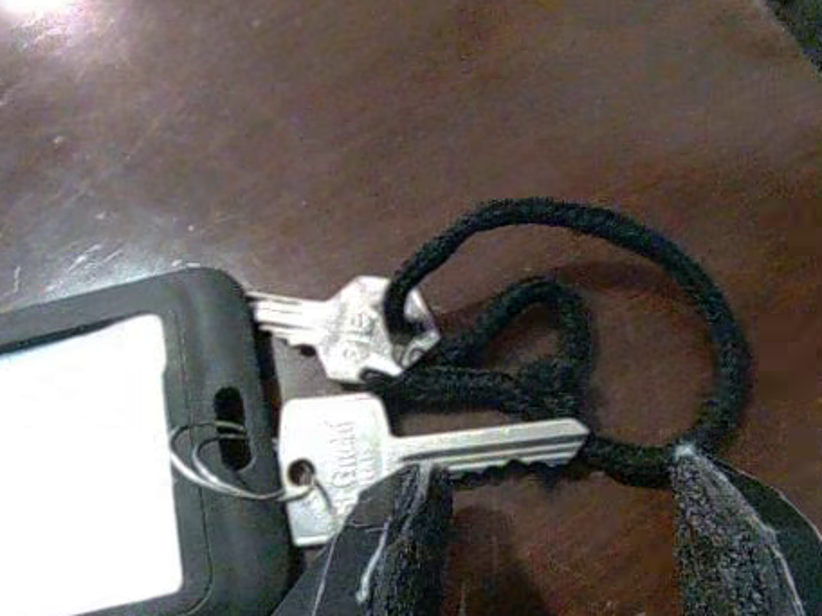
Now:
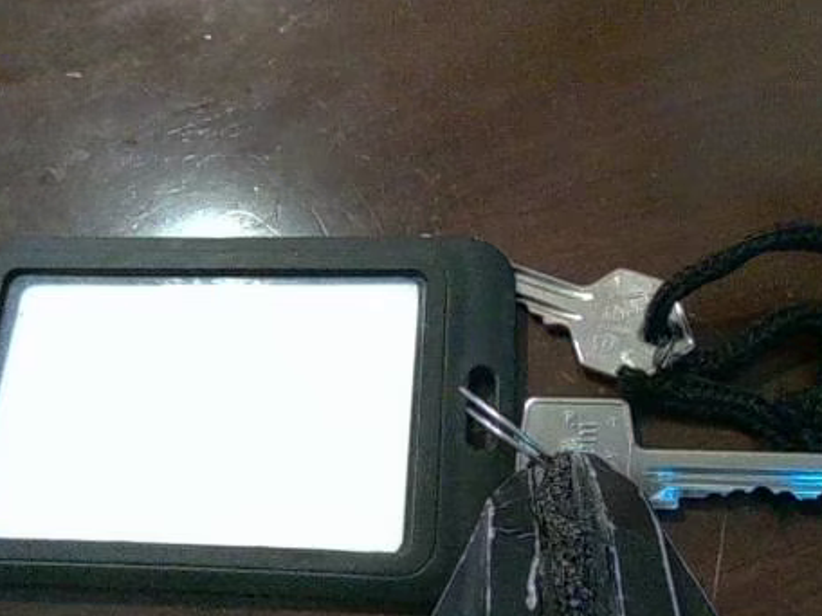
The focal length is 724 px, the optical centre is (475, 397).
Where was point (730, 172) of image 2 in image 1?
[453, 163]
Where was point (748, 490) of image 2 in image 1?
[502, 465]
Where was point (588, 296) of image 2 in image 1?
[328, 311]
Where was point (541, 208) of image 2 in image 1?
[278, 232]
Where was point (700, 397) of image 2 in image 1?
[449, 386]
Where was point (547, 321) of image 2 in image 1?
[292, 342]
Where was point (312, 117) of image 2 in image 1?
[41, 186]
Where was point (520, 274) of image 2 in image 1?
[259, 302]
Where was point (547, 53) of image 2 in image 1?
[264, 81]
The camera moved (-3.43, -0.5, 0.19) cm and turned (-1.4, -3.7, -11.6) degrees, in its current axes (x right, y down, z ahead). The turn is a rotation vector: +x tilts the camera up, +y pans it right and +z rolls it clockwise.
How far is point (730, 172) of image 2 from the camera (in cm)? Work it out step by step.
Match in image 1: (453, 163)
Lens distortion: small
Without the rotation = (453, 163) rotated by (1.4, 3.7, 11.6) degrees = (549, 148)
Shift in x = 549 − 730 = -181 px
Pixels from centre = 549 − 475 = 74 px
Depth = (focal length × move right − pixels from centre × move ahead) / shift = (724 × (-3.43) − 74 × 0.19) / (-181) = (-2483.32 − 14.06) / (-181) = -2497.38 / (-181) = 13.8 cm
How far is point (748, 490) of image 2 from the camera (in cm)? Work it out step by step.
Match in image 1: (502, 465)
Lens distortion: small
Without the rotation = (502, 465) rotated by (1.4, 3.7, 11.6) degrees = (536, 456)
Shift in x = 536 − 748 = -212 px
Pixels from centre = 536 − 475 = 61 px
Depth = (focal length × move right − pixels from centre × move ahead) / shift = (724 × (-3.43) − 61 × 0.19) / (-212) = (-2483.32 − 11.59) / (-212) = -2494.91 / (-212) = 11.8 cm
